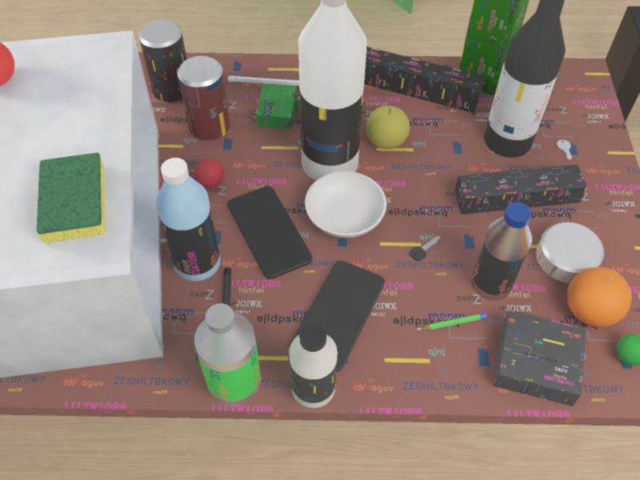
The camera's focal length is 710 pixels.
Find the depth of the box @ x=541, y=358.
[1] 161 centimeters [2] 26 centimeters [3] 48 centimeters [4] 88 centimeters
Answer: [4]
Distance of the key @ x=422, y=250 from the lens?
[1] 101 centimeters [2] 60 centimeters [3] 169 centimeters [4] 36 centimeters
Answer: [1]
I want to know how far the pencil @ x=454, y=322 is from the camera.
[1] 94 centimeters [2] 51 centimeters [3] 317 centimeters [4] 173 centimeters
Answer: [1]
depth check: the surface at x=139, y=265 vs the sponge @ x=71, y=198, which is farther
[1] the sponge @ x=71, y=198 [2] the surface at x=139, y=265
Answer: [2]
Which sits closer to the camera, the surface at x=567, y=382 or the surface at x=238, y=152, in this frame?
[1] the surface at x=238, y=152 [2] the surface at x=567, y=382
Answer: [2]
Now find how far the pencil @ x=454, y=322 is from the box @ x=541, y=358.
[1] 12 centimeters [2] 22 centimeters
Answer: [1]
